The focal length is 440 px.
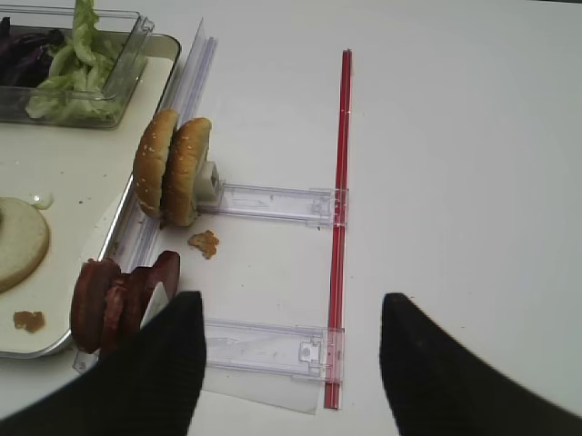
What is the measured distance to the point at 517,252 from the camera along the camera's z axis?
14.90 inches

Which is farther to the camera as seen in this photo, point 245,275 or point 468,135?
point 468,135

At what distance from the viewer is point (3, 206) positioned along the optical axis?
1.245ft

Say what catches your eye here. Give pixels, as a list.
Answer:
- clear bracket (263, 346)

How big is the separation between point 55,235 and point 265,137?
8.26 inches

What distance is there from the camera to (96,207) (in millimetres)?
396

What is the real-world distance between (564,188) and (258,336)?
31.3 centimetres

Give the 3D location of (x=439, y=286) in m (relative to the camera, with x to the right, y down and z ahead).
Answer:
(0.118, 0.066, 0.359)

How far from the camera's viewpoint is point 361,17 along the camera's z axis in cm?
57.2

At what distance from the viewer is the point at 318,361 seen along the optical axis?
324 mm

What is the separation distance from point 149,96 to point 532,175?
39.6 cm

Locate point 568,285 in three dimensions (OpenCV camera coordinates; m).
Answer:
(0.222, 0.066, 0.362)

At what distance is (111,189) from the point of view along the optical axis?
16.10 inches

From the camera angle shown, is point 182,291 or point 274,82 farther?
point 274,82

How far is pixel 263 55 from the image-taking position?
1.723 feet

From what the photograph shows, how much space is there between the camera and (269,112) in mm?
471

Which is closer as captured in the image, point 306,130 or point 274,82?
point 306,130

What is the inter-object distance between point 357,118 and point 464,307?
218 mm
